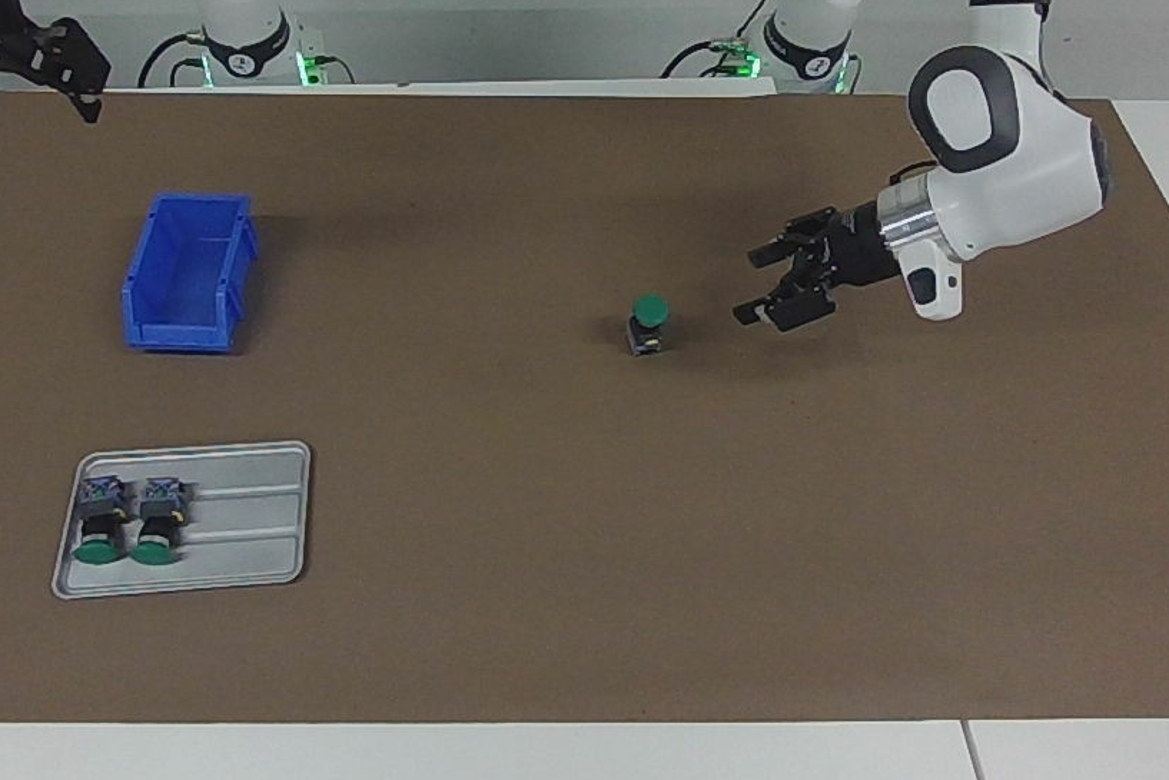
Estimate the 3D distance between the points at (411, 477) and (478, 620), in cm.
16.0
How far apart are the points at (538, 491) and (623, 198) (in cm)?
41.1
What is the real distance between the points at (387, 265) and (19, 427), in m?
0.43
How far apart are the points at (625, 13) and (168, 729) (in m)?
1.58
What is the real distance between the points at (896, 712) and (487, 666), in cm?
37.0
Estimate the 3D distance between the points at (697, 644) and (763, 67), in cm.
86.5
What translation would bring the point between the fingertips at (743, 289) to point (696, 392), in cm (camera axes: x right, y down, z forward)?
-4.0, 11.6, 4.9
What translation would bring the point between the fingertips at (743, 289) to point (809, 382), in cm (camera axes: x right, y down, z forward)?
8.9, 10.6, 6.0
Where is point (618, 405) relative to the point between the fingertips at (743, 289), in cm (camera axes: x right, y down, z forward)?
-12.7, 12.8, 3.8
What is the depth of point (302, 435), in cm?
93.8
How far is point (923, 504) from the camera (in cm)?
90.2
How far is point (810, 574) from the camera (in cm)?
86.3
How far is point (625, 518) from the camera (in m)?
0.89
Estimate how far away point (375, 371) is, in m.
0.99
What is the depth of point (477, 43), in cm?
195.9
